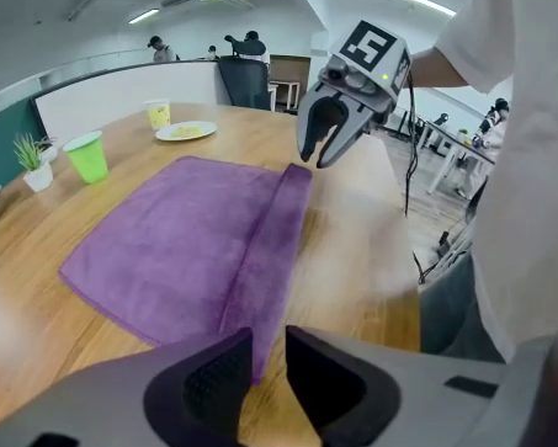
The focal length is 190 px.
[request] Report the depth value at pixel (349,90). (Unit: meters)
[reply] 0.210 meters
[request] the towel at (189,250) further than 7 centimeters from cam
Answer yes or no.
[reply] yes
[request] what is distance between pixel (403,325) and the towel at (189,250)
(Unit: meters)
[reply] 0.223 meters
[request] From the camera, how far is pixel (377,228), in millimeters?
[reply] 239 millimeters
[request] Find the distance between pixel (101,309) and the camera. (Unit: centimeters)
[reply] 11.3 centimeters
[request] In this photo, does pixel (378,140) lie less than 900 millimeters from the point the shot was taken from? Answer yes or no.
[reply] yes
